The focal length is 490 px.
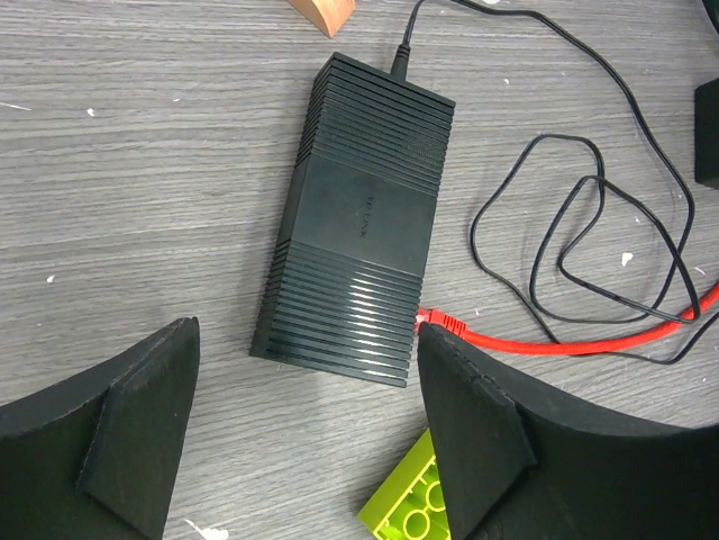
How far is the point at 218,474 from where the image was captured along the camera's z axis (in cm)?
20.2

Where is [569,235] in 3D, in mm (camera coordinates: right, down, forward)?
(122, -20, 297)

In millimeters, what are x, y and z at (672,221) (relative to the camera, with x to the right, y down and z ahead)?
(202, -32, 333)

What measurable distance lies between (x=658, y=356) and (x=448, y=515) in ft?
0.84

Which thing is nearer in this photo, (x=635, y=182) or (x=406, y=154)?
(x=406, y=154)

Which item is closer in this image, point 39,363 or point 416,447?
point 39,363

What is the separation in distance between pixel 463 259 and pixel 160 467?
193 mm

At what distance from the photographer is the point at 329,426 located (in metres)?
0.23

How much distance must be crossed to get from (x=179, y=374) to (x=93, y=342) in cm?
8.8

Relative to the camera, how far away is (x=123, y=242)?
0.645 ft

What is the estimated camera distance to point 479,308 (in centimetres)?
26.5

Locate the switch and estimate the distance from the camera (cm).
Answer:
(356,224), 21.1 cm

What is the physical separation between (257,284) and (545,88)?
0.21 metres

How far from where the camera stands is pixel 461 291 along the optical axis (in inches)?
10.30

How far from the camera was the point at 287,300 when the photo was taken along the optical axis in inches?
7.72

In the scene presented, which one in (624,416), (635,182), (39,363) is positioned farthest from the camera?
(635,182)

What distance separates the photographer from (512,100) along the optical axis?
11.43 inches

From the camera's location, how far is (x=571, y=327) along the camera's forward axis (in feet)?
0.95
